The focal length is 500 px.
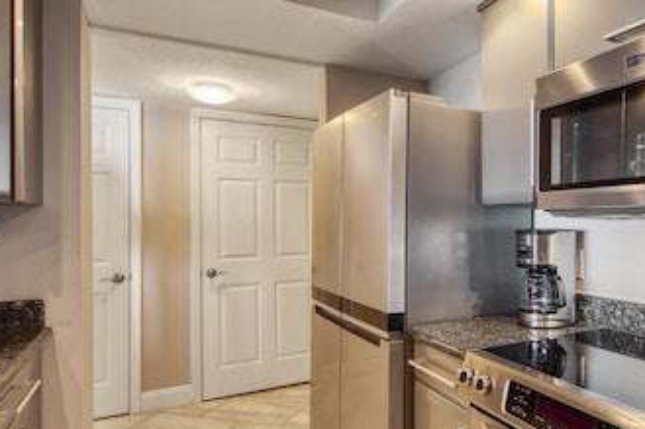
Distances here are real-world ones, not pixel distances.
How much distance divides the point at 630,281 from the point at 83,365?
2.10 meters

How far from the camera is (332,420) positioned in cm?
227

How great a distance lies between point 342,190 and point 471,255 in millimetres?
636

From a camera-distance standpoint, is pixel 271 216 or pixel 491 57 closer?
pixel 491 57

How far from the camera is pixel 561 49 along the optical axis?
58.1 inches

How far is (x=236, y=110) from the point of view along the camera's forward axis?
3886mm

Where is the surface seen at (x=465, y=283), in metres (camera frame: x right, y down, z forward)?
(0.57, 0.27, 1.86)

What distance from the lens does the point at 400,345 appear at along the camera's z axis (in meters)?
1.76

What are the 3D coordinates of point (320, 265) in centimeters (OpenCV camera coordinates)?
(2, 25, 247)

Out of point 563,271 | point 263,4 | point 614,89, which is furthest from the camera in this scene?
point 263,4

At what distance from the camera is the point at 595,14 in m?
1.35

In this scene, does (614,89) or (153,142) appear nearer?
(614,89)

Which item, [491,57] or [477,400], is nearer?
[477,400]

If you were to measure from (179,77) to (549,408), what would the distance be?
2.74m

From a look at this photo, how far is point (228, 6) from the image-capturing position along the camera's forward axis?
210cm

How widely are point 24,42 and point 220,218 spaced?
2.10m

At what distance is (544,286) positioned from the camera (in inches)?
67.7

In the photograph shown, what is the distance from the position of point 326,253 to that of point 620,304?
129cm

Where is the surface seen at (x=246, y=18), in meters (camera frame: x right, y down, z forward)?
(-0.29, -0.83, 2.21)

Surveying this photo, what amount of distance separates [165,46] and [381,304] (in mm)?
1698

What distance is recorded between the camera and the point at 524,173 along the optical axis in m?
1.64

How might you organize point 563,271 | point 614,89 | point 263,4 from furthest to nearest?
1. point 263,4
2. point 563,271
3. point 614,89

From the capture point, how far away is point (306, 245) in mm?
4071
